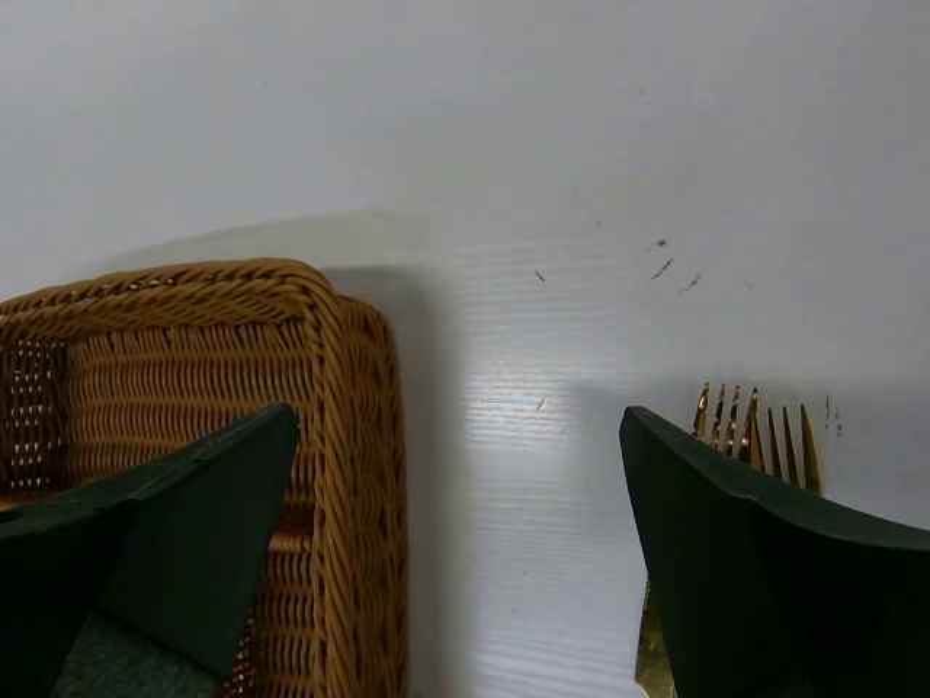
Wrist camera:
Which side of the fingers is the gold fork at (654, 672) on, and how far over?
Right: 3 in.
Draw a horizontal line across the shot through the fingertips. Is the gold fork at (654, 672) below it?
Yes.
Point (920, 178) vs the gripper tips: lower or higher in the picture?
Higher.
